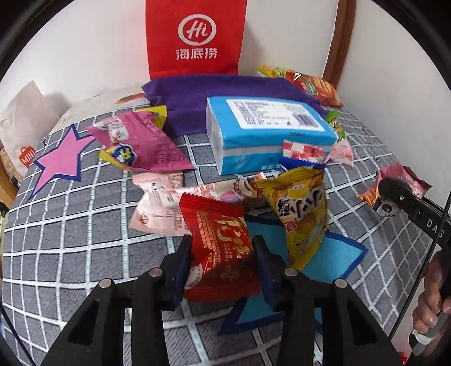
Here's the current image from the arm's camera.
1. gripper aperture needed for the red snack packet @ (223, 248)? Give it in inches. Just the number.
1.5
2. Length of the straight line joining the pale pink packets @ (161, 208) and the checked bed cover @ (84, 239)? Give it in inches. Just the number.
3.6
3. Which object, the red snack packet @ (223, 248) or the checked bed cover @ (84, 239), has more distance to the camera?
checked bed cover
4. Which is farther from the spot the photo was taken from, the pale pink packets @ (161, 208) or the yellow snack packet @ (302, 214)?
pale pink packets
